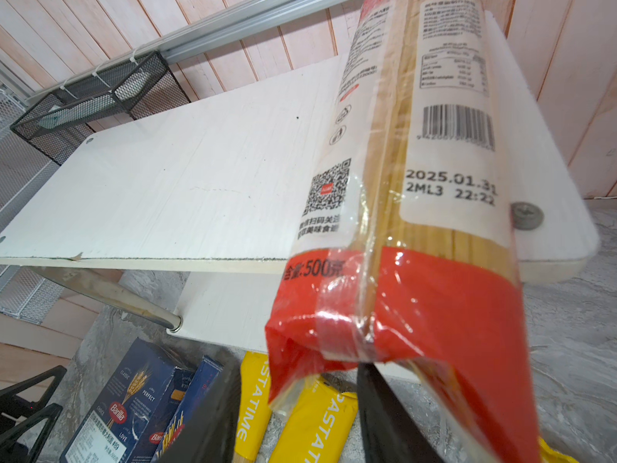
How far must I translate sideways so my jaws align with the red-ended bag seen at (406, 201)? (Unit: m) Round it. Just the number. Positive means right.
0.03
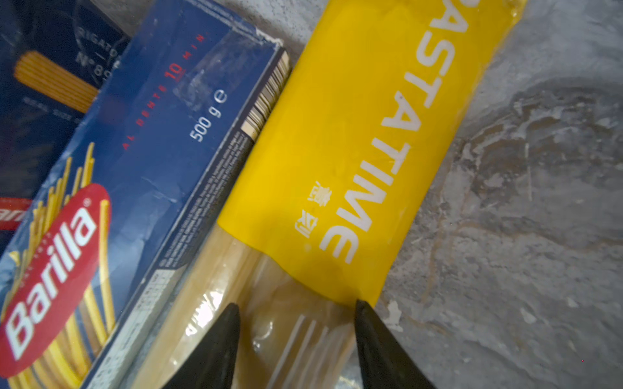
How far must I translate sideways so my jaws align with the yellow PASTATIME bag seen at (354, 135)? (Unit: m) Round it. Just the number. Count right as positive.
0.02
